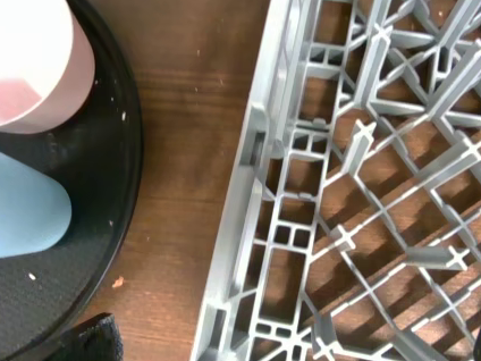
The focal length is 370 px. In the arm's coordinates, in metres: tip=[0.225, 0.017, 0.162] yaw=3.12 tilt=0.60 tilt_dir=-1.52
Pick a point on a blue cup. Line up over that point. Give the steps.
Blue cup: at (2, 206)
Going straight down, the gripper lands at: (303, 291)
Gap right in the picture ≈ -0.166 m
Gap up in the picture ≈ 0.047 m
Picture right, in the arm's axes = (cos(yaw), sin(yaw)) = (cos(3.12), sin(3.12)) = (-1.000, 0.022)
Picture up, in the arm's axes = (-sin(yaw), cos(yaw)) = (-0.022, -1.000)
Move = gap right × picture right + gap up × picture up = -0.166 × (-1.000, 0.022) + 0.047 × (-0.022, -1.000) = (0.165, -0.051) m
Goal = tip + move = (0.225, 0.017) + (0.165, -0.051) = (0.390, -0.034) m
Length of the move = √(0.165² + (-0.051)²) = 0.173 m
Already lined up (within 0.02 m)? 0.173 ≥ 0.02, so no
